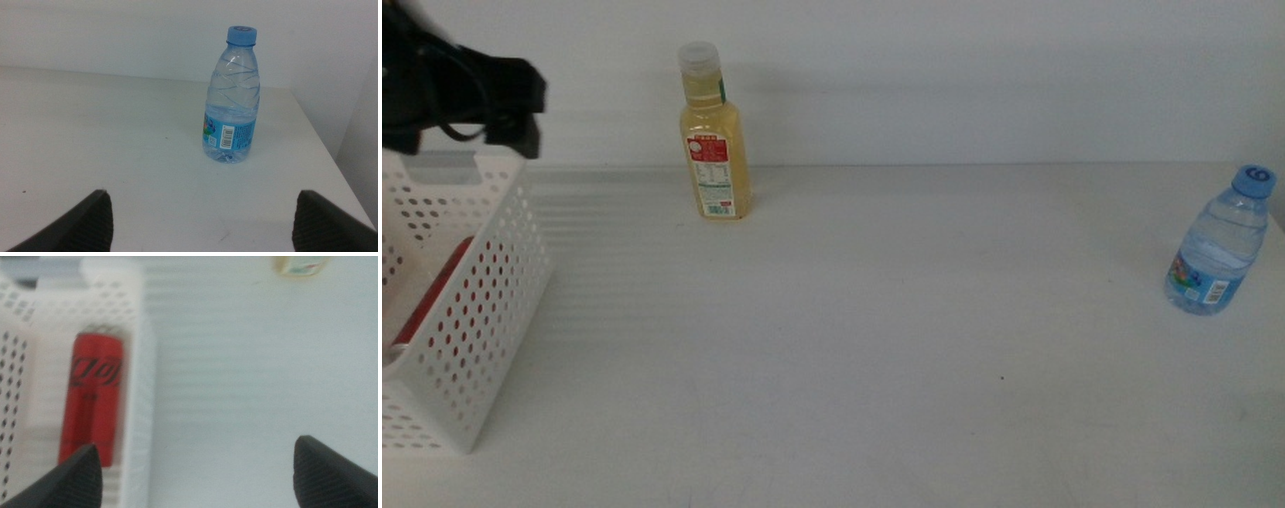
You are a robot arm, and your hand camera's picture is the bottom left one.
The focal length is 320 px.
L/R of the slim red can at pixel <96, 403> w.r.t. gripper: Left.
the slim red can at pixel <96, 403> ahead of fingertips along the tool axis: 7.6 in.
